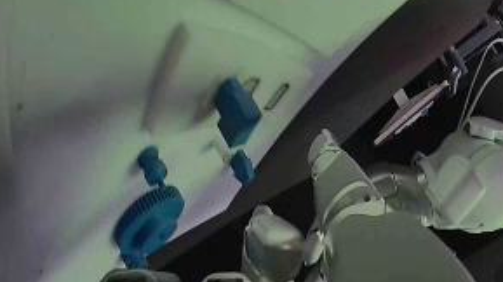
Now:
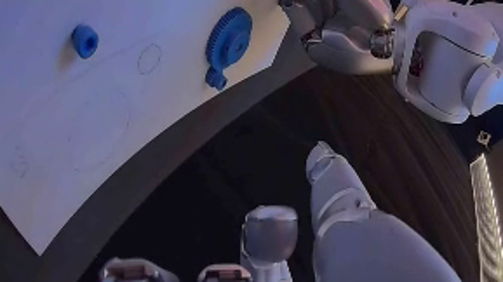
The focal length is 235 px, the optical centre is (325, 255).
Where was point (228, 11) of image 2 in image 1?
[143, 194]
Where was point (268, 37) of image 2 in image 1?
[217, 192]
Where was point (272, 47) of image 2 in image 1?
[224, 197]
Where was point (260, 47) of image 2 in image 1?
[205, 203]
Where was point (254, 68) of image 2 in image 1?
[200, 219]
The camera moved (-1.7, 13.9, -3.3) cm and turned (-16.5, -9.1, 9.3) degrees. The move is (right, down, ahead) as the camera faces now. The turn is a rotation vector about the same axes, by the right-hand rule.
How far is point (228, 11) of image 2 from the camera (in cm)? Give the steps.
Match in image 1: (143, 194)
Lens distortion: too large to triangulate
Depth: about 17.3 cm
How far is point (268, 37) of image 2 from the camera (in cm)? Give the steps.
Match in image 1: (217, 192)
Lens distortion: too large to triangulate
Depth: about 27.6 cm
